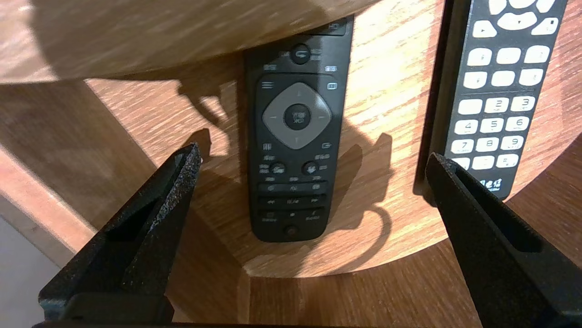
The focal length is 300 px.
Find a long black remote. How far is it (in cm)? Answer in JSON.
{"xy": [296, 67], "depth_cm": 13.6}
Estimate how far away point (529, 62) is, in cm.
14.1
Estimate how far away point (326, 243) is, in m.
0.204
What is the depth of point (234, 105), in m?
0.159
